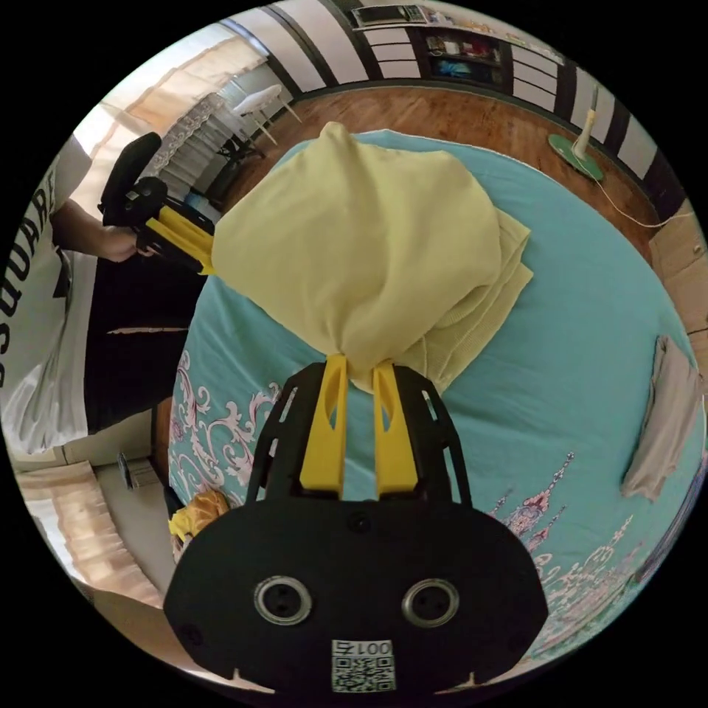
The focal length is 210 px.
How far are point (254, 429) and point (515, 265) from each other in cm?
36.1

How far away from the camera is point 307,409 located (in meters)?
0.083

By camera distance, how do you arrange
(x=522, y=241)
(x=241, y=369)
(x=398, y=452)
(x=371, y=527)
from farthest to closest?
(x=241, y=369), (x=522, y=241), (x=398, y=452), (x=371, y=527)

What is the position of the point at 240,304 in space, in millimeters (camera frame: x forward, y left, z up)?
(250, 153, 75)

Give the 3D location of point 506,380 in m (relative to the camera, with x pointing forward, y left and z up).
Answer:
(0.169, -0.149, -0.020)

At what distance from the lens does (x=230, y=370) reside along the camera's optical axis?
10.11 inches

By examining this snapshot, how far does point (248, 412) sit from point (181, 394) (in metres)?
0.200

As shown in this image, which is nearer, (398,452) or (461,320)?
(398,452)

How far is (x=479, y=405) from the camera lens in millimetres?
176

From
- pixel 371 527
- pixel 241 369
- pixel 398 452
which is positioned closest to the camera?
pixel 371 527

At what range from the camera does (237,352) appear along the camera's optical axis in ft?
0.828

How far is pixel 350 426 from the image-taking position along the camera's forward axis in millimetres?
214

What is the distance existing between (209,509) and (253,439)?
200mm

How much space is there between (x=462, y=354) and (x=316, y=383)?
0.144m

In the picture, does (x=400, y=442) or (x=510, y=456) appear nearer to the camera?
(x=400, y=442)

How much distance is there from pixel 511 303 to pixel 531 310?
0.092 feet

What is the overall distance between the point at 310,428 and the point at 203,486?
1.395ft

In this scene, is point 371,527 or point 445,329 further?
point 445,329

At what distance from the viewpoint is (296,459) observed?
0.065m

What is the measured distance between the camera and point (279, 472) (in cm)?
6.0

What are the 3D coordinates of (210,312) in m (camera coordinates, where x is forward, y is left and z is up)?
(0.276, 0.227, 0.075)

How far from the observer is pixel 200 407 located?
11.21 inches

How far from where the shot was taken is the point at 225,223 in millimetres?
158
